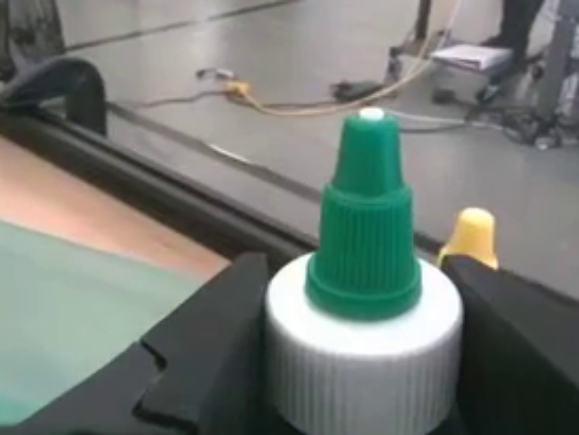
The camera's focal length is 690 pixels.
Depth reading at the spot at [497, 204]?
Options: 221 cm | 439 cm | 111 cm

221 cm

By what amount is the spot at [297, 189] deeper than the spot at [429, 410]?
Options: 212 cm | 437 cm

212 cm

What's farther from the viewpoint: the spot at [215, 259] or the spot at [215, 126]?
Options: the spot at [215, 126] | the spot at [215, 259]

the spot at [215, 126]

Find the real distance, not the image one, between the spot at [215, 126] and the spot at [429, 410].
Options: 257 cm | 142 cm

257 cm

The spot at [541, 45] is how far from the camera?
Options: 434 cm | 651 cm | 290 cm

290 cm

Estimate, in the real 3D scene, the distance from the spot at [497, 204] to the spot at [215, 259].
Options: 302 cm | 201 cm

201 cm

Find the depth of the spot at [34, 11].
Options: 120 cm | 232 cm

232 cm

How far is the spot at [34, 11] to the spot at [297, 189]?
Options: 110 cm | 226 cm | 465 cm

110 cm

